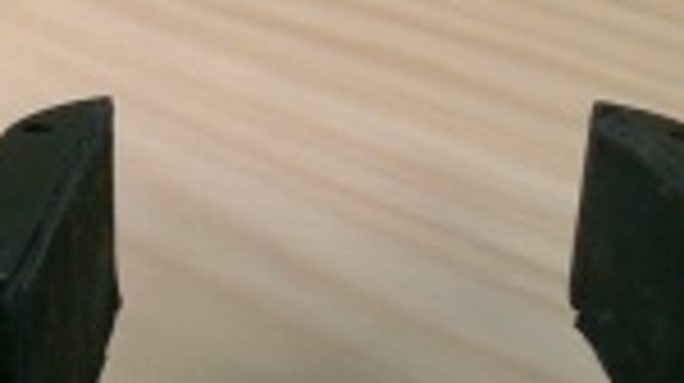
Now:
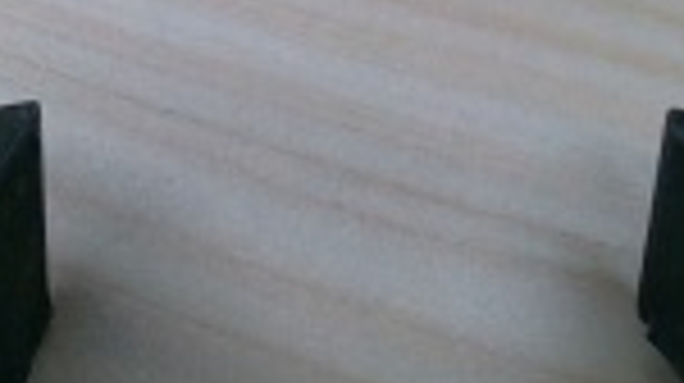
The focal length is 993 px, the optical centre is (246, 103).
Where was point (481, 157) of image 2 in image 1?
hidden
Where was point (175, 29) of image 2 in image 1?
[384, 143]
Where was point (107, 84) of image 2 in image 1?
[328, 186]
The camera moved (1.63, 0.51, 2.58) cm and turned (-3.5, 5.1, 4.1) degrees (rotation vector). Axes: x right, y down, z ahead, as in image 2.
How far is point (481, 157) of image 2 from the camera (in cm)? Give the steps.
In image 1: hidden, so can't triangulate
Estimated depth ≈ 11.4 cm
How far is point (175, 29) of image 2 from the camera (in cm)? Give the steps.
In image 1: (384, 143)
Lens distortion: small
Corrected for the turn = (384, 143) rotated by (3.5, -5.1, -4.1) degrees = (295, 76)
Disparity in x = 295 − 175 = 120 px
Pixels from centre = 295 − 246 = 49 px
Depth = (focal length × move right − pixels from centre × move ahead) ÷ disparity = (993 × 1.63 − 49 × 2.58) ÷ 120 = (1618.59 − 126.42) ÷ 120 = 1492.17 ÷ 120 = 12.4 cm
